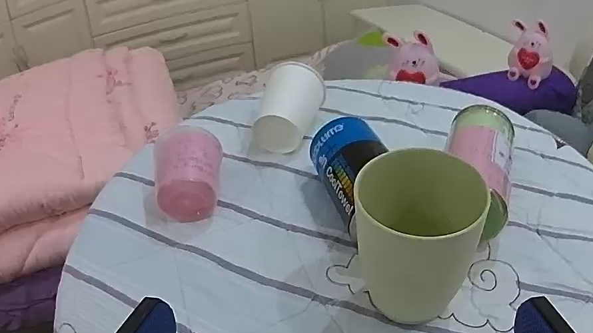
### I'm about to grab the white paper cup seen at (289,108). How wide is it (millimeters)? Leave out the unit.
59

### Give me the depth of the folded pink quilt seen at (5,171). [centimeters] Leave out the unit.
66.4

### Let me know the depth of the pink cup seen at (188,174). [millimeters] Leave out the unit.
328

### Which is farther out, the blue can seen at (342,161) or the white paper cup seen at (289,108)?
white paper cup

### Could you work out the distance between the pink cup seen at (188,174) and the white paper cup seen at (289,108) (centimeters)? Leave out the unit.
13.0

